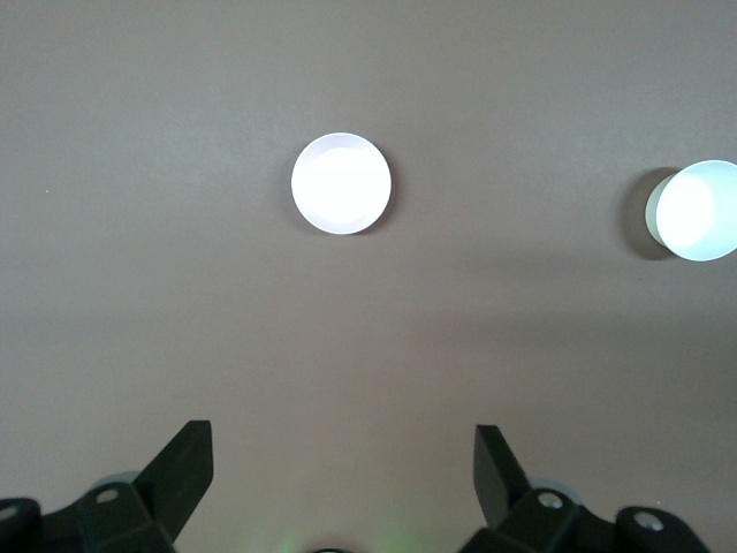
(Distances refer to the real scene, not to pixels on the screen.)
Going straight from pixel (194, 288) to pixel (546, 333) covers 19 inches.
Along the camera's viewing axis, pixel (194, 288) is 24 inches out.
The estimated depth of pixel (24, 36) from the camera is 22 inches.
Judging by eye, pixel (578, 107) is 22 inches from the camera.
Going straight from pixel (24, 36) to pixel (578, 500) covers 38 inches.
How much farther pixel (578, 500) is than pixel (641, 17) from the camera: 4 inches.
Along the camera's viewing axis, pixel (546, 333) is 24 inches out.
